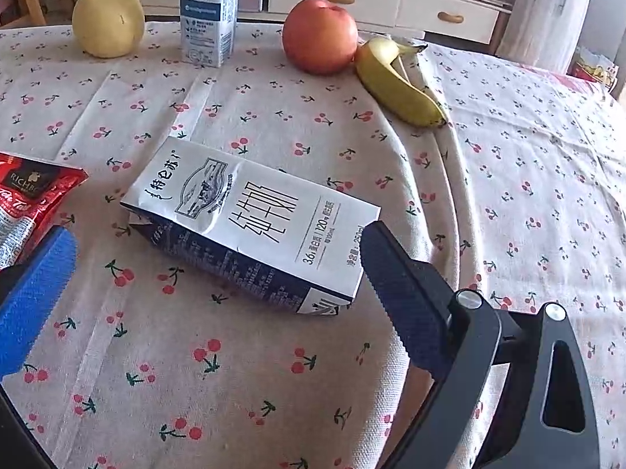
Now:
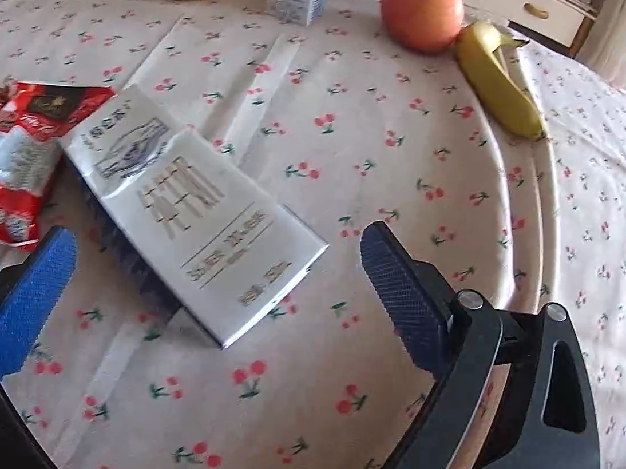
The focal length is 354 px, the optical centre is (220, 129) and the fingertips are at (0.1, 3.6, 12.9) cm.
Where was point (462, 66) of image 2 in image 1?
[361, 79]
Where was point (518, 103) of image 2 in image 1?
[416, 99]
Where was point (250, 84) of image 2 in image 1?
[173, 122]
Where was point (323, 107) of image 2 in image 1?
[237, 133]
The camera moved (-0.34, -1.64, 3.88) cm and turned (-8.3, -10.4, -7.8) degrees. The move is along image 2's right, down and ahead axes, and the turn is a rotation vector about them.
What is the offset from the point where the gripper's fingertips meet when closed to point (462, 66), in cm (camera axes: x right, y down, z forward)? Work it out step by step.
Match in image 1: (361, 79)
Lens distortion: too large to triangulate
Depth by eye ≈ 24.3 cm
Right of the camera ≈ 20.3 cm
Down from the camera ≈ -5.3 cm
From the fingertips = (right, down, depth) - fingertips = (20.3, -5.3, 24.3) - (0.1, 3.6, 12.9) = (20.2, -8.9, 11.4) cm
Would closing now pinch that exact spot? no
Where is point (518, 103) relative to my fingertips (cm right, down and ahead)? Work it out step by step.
Match in image 1: (416, 99)
Lens distortion: too large to triangulate
Depth by eye ≈ 19.1 cm
Right of the camera ≈ 22.0 cm
Down from the camera ≈ -1.9 cm
From the fingertips = (right, down, depth) - fingertips = (22.0, -1.9, 19.1) - (0.1, 3.6, 12.9) = (21.9, -5.5, 6.2) cm
Would closing now pinch that exact spot? no
